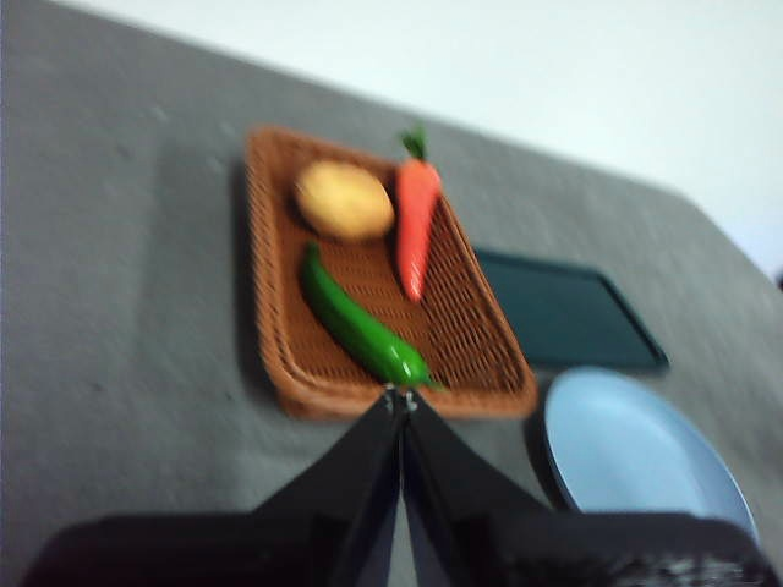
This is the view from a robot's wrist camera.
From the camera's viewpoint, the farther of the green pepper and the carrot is the carrot.
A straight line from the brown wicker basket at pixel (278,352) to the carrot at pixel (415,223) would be 0.220m long.
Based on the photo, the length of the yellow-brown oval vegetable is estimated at 0.090m.
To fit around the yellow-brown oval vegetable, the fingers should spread 0.063m.
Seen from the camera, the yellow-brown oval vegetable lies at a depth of 0.450m.
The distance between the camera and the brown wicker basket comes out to 0.305m.
